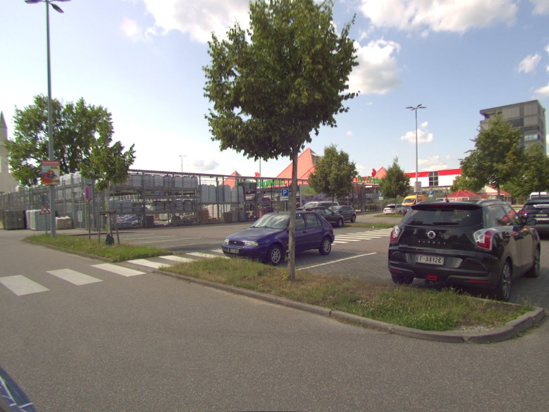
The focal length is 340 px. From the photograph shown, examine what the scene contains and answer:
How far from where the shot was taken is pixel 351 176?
2566 cm

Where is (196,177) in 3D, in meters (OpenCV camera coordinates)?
(-7.60, -2.66, 33.08)

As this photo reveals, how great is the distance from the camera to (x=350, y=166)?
2579 centimetres

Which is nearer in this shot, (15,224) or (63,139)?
(15,224)

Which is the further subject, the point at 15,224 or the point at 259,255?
the point at 15,224

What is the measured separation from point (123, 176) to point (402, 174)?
35.4 m

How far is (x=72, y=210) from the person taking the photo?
93.4 ft

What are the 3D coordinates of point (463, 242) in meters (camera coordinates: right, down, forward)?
(2.86, 0.54, 5.22)

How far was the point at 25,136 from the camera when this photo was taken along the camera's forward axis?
62766mm

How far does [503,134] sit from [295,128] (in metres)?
16.6

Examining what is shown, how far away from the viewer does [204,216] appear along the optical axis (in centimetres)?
3252

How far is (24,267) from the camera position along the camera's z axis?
936cm

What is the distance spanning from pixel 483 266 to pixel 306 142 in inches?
138

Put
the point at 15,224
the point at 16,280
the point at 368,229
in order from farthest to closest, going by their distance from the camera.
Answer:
1. the point at 15,224
2. the point at 368,229
3. the point at 16,280

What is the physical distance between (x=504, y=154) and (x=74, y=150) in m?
64.1

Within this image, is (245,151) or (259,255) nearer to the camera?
(245,151)

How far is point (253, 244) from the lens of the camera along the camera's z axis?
8.70 meters

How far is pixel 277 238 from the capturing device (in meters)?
9.01

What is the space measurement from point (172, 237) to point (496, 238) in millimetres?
17010

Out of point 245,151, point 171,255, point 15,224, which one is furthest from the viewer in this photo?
point 15,224

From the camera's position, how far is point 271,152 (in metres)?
6.47

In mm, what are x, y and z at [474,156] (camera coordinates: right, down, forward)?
(10856, -2625, 18784)

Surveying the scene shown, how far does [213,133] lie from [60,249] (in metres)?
10.1
